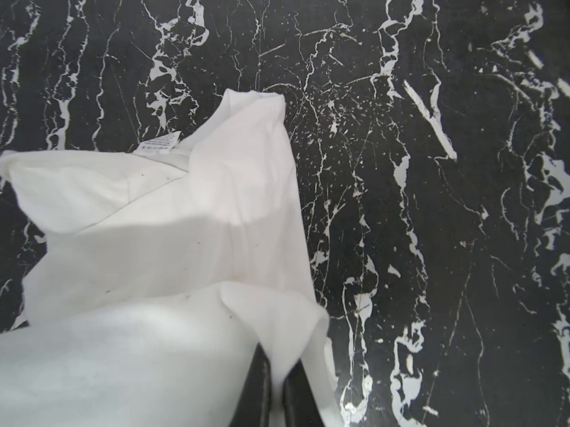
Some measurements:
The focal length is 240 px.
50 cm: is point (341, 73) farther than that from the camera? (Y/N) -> N.
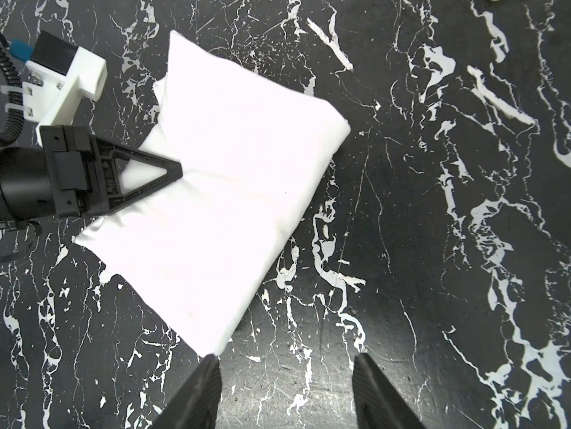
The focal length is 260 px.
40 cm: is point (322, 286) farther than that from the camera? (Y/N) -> N.
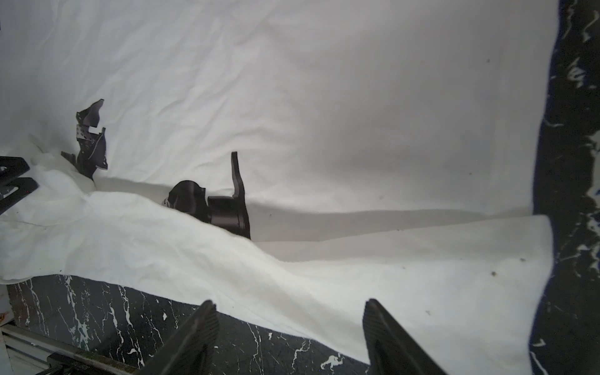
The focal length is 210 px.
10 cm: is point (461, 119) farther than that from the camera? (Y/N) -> Y.
